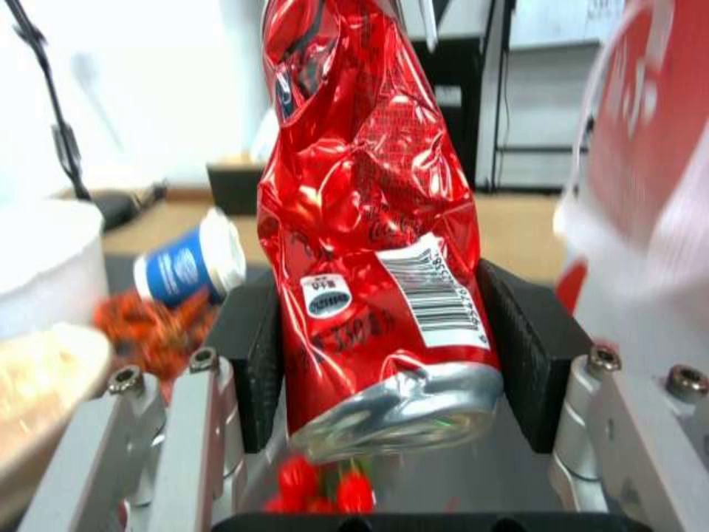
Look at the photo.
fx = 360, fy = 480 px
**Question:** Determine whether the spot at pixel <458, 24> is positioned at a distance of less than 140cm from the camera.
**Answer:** No.

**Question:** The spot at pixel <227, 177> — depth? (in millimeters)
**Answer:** 671mm.

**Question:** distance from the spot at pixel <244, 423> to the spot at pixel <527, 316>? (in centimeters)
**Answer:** 7.6cm.

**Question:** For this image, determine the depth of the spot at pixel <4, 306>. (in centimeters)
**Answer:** 36.7cm.

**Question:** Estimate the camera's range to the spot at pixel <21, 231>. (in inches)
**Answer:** 20.3in.

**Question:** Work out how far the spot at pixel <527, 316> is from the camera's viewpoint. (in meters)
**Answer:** 0.096m.

